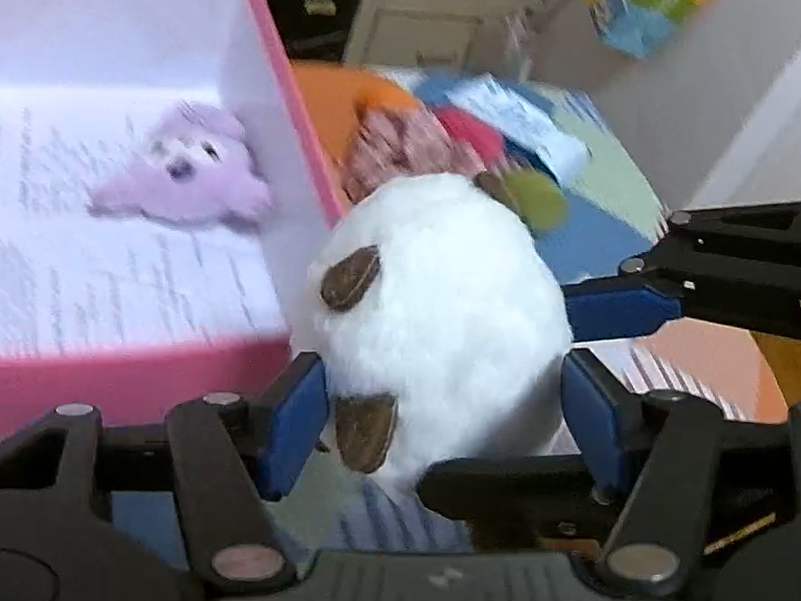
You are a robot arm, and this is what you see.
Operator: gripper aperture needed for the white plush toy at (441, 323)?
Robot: Measured across, the white plush toy at (441, 323) comes to 5.5 centimetres.
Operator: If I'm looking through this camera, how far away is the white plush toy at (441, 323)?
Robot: The z-distance from the camera to the white plush toy at (441, 323) is 13.9 centimetres.
